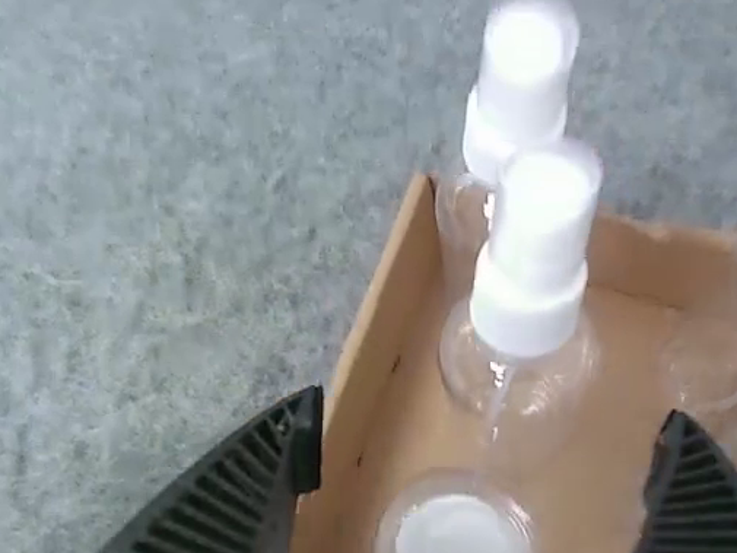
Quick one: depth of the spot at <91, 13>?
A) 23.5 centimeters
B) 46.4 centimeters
B
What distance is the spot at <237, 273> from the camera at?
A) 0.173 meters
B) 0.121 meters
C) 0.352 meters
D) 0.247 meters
C
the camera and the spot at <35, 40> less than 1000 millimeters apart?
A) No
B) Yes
B
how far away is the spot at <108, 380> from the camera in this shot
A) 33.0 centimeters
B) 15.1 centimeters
A
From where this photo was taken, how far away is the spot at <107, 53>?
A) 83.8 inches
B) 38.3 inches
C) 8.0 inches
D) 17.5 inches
D
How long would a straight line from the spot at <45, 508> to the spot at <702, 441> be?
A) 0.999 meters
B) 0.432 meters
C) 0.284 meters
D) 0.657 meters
C
